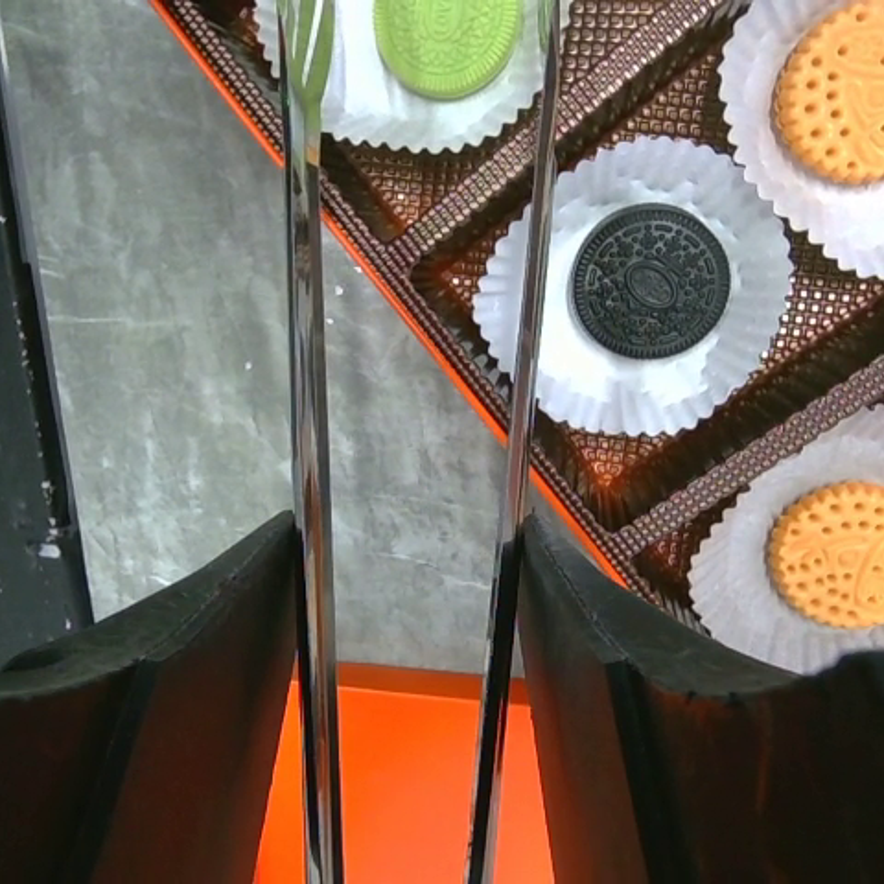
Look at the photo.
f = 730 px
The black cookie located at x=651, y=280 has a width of 46 millimeters.
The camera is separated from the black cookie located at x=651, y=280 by 221 millimeters.
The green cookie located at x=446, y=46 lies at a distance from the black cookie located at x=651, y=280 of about 92 millimeters.
